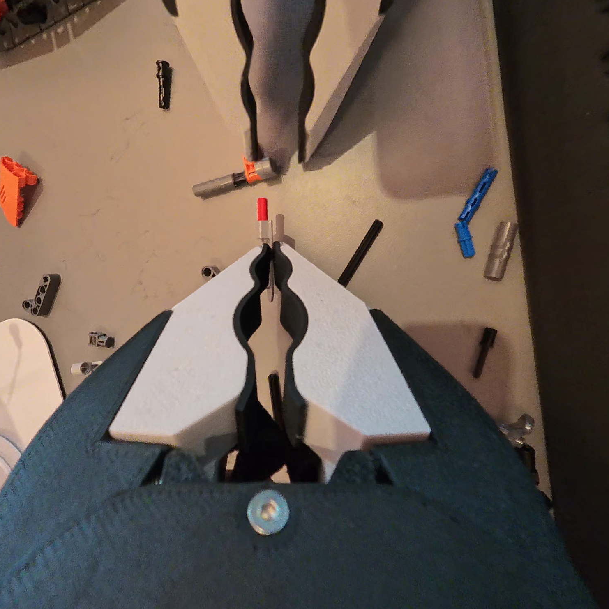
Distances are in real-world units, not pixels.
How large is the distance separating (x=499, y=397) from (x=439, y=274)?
61 millimetres

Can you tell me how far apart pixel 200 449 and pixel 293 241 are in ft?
0.405

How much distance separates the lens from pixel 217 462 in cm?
7.5

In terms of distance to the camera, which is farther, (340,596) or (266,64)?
(266,64)

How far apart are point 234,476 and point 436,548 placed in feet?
0.548

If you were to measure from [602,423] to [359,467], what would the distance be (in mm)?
130

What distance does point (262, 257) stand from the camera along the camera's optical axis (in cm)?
12.0

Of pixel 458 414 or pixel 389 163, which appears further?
pixel 389 163

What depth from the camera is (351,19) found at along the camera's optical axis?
10.5cm

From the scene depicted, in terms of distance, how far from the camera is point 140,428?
63mm

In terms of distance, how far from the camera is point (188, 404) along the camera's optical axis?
0.068 m

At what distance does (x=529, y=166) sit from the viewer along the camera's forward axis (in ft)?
0.461

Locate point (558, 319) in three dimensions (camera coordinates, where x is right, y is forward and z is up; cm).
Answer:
(9.9, 14.4, -0.5)

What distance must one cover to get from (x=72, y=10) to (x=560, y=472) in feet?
1.157

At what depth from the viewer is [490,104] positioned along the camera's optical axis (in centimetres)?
14.9

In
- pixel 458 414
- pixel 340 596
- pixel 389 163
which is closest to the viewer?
pixel 340 596

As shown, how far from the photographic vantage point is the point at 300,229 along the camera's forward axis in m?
0.171

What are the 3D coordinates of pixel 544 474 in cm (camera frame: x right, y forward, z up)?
(10.4, 16.5, -7.4)

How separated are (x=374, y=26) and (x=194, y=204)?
11.9 cm

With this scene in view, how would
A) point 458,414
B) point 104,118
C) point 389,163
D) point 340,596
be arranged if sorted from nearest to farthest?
point 340,596
point 458,414
point 389,163
point 104,118

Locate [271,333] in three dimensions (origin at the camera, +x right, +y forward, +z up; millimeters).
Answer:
(-20, 181, -15)

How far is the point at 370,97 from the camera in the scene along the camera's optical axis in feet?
0.515

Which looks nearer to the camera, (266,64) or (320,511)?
(320,511)
